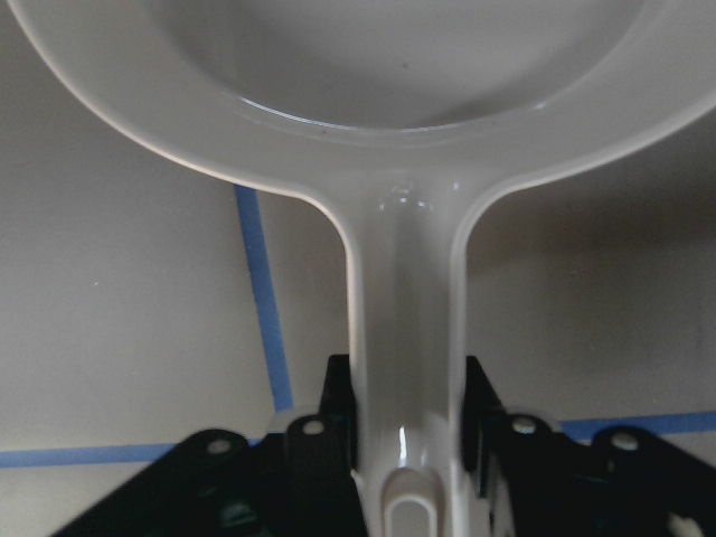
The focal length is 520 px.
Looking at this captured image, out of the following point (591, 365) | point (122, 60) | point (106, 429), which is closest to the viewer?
point (122, 60)

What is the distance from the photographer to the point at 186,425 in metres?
0.253

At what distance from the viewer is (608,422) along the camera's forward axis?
0.235 m

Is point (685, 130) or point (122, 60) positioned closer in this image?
point (122, 60)

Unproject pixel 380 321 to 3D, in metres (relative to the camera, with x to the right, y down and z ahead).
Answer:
(0.004, 0.015, 0.141)

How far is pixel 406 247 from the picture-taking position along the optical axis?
14.1cm

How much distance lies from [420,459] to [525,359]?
0.106 m

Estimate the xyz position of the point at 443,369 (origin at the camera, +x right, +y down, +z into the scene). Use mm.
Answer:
(20, 28, 141)

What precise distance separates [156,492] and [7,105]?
0.692ft

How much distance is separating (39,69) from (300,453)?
0.211m

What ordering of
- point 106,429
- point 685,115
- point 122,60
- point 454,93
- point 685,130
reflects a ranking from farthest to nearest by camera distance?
point 106,429
point 685,130
point 454,93
point 122,60
point 685,115

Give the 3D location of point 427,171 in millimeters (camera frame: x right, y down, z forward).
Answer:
(17, -26, 144)

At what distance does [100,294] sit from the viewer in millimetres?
242

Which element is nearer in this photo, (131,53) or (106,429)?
(131,53)

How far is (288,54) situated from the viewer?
0.589 ft

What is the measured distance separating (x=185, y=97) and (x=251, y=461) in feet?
0.381

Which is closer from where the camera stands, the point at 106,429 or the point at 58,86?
the point at 58,86

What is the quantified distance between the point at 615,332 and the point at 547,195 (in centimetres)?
6.7

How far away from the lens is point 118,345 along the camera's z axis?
0.247 metres

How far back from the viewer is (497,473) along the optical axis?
103 mm

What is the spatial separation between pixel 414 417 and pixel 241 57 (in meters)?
0.131

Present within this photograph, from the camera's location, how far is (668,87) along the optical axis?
14.3 cm

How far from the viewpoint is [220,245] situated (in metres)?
0.231
